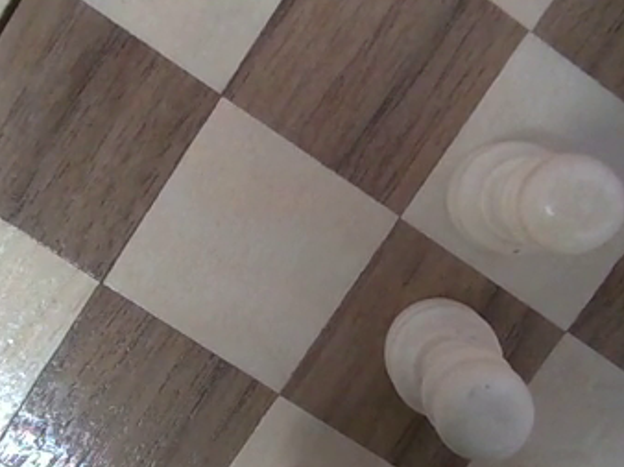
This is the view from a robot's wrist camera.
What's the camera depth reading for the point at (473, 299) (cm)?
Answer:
around 10.3 cm
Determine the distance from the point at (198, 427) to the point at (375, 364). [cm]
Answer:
around 2.7 cm
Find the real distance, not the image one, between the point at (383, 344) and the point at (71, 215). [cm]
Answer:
around 4.7 cm
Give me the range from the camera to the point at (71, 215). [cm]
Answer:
around 9.8 cm
